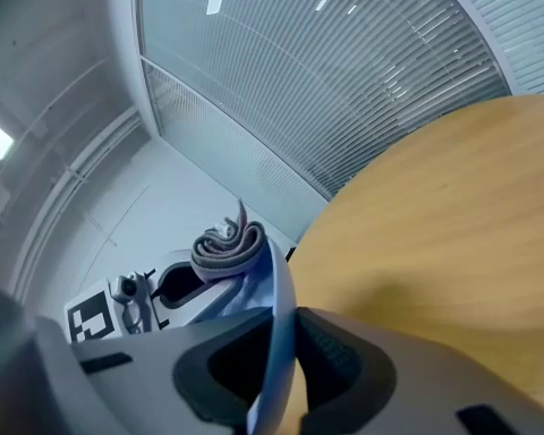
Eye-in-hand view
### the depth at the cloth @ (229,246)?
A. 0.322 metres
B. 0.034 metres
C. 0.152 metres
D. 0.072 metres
C.

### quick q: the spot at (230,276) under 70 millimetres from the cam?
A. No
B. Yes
A.

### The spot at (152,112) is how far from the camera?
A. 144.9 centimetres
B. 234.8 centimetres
A.

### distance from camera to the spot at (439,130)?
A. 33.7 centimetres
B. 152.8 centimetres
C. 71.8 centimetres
A.

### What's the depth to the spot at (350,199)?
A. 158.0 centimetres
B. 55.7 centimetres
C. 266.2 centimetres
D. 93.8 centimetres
B.

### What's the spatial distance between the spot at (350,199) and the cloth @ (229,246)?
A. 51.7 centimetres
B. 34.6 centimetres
A.

